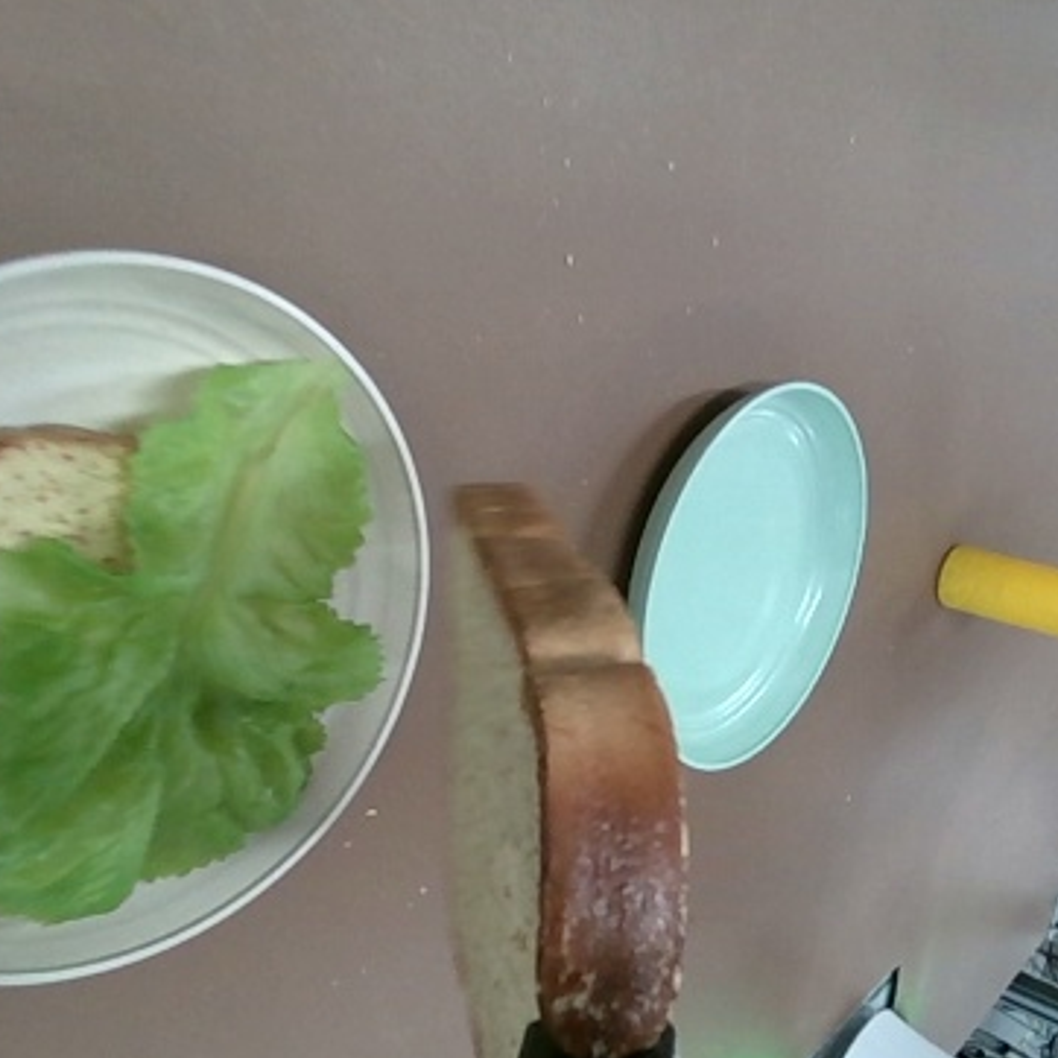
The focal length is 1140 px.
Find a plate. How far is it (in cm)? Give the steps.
Location: (77, 337)
Edges: (74, 252), (74, 977)
Size in the image = 977 - 252 = 725 px
True size ≈ 20.0 cm
Depth = focal length · true size / size in the image = 1140 · 20.0 / 725 = 31.4 cm
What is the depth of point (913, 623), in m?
0.85
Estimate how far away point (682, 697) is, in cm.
59.0
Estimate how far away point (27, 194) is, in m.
0.28
